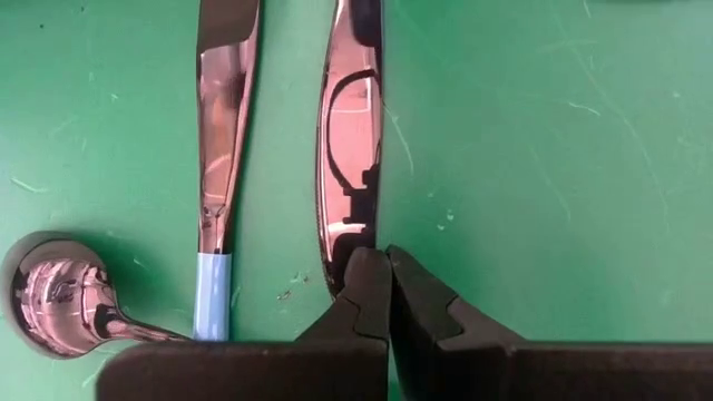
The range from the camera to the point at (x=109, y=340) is 3.7in.
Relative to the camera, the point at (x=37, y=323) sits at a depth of 3.5in.
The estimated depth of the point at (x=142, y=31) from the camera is 3.6in.
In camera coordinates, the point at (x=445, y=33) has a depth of 3.4in.
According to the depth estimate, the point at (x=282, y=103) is 3.5in from the camera.
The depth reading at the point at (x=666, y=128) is 3.3in.
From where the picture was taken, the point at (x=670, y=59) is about 3.2in away.
